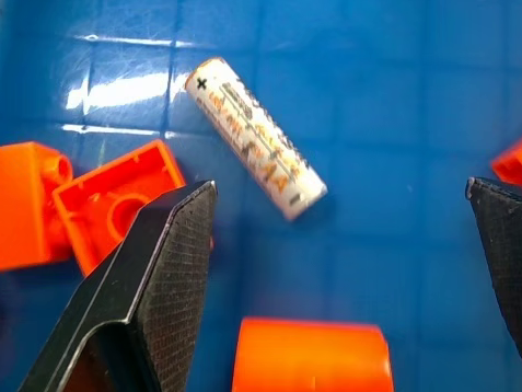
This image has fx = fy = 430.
Jaw opening for the battery at (x=264, y=149) (millimeters)? Around 13 millimeters.
What's the depth of the battery at (x=264, y=149) in this frame (millimeters)? Around 110 millimeters.
how big is the battery at (x=264, y=149) lengthwise
Measure in millimeters. Around 46 millimeters.
